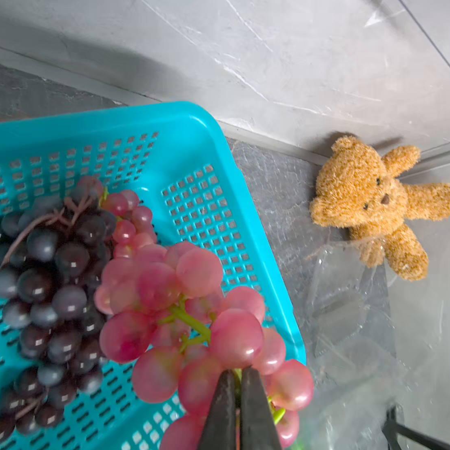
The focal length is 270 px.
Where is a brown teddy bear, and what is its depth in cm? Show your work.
Pixel: (364, 201)
Opposite edges: (360, 248), (411, 146)
Size in pixels = sqrt((411 - 360)^2 + (248 - 146)^2) = 114 px
True size ≈ 19.1 cm
Distance = focal length * true size / size in pixels = 270 * 19.1 / 114 = 45.2 cm
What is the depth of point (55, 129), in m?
0.16
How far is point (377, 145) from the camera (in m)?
0.53
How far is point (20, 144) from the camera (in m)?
0.15
